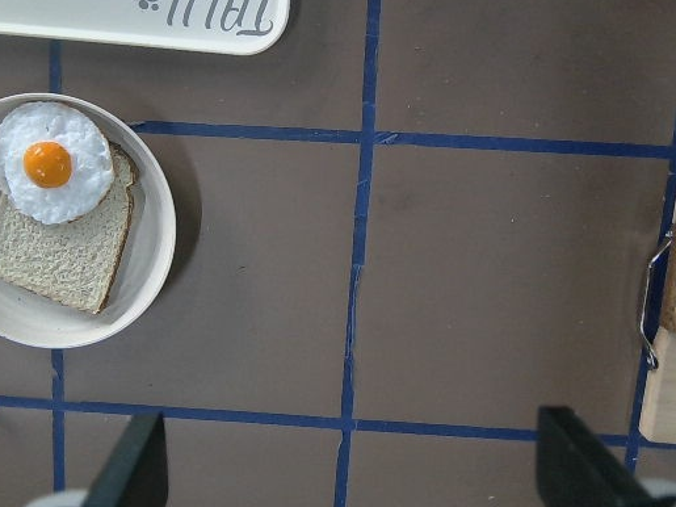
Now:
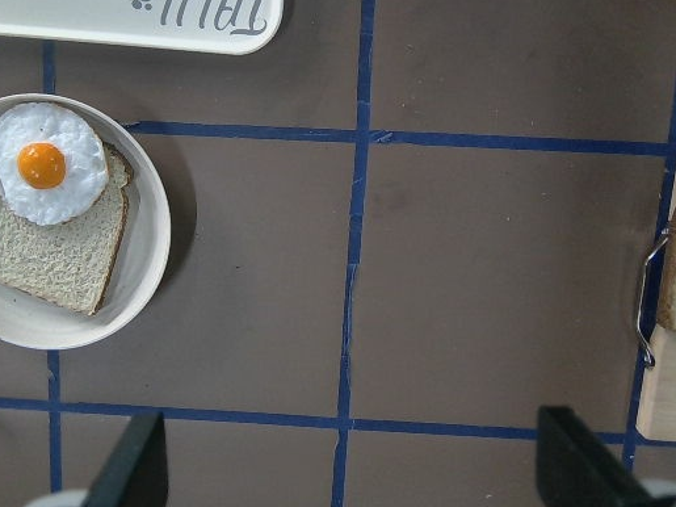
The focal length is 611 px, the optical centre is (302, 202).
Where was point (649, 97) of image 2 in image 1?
[653, 100]
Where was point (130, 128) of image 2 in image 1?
[136, 127]
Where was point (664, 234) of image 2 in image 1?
[668, 237]
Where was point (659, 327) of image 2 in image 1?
[663, 330]
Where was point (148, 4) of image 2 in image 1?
[155, 4]
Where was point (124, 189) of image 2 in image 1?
[129, 189]
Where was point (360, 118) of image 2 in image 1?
[365, 120]
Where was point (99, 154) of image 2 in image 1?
[104, 153]
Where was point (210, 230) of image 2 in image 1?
[215, 230]
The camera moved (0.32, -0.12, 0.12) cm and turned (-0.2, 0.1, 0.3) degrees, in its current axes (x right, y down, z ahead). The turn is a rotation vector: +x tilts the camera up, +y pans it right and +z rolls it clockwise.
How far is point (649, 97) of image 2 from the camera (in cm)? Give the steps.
Match in image 1: (653, 100)
Lens distortion: small
Without the rotation = (653, 100) rotated by (0.2, -0.1, -0.3) degrees = (651, 96)
Disparity in x = 651 - 649 = 2 px, too small to triangulate
Depth by eye: about 45.9 cm
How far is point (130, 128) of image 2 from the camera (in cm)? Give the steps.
Match in image 1: (136, 127)
Lens distortion: small
Without the rotation = (136, 127) rotated by (0.2, -0.1, -0.3) degrees = (134, 126)
Disparity in x = 134 - 130 = 4 px, too small to triangulate
Depth by eye: about 47.8 cm
